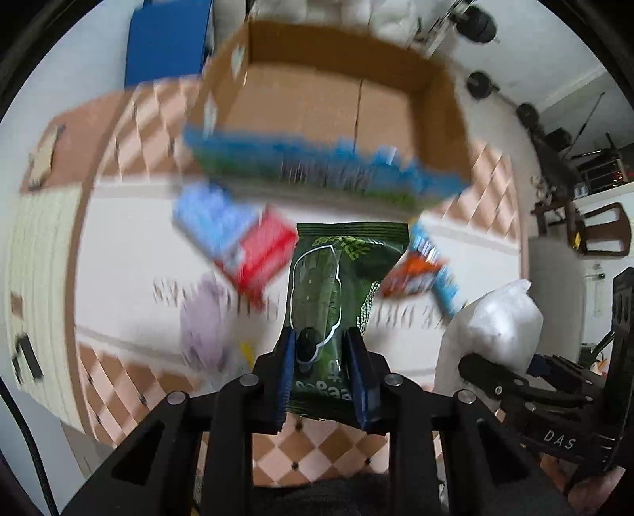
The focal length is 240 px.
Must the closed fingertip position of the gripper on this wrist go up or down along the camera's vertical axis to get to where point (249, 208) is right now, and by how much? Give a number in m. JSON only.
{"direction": "up", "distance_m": 0.104}

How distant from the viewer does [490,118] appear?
1370mm

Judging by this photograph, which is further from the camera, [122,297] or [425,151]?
[425,151]

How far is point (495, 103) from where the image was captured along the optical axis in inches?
56.55

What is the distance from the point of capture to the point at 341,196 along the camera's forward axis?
316mm

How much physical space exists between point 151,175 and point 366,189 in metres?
0.30

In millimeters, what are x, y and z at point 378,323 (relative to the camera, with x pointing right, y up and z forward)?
(79, -71, 312)

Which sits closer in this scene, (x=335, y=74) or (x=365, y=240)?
(x=365, y=240)

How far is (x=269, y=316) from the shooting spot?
0.29 m

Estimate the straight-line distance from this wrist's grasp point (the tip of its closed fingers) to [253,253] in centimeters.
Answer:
16.0

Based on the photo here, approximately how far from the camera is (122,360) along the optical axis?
24.2 centimetres

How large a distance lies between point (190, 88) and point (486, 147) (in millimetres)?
595

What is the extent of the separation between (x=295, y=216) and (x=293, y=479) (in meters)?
0.39

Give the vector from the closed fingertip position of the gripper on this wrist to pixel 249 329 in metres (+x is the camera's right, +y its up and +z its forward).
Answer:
(-0.084, -0.038, 0.151)

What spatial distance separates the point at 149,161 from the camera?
271mm

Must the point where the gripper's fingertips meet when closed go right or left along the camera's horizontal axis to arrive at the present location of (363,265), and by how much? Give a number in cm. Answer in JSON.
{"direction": "right", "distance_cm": 2.5}

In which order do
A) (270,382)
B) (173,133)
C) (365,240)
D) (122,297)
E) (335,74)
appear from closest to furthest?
1. (270,382)
2. (365,240)
3. (122,297)
4. (173,133)
5. (335,74)

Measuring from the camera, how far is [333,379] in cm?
9.5

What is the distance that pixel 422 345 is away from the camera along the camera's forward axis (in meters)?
0.32

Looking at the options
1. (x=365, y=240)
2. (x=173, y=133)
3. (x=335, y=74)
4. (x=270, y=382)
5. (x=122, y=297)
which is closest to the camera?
(x=270, y=382)

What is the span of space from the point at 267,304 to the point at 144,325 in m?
0.17

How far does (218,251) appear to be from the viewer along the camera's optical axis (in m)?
0.26

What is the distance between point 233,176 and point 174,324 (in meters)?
0.20

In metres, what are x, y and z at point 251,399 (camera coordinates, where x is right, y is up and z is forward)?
(-0.021, -0.041, 0.068)

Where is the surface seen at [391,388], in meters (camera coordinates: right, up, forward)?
(0.023, -0.038, 0.069)

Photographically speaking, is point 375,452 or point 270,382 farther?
point 375,452

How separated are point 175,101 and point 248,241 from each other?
0.30 meters
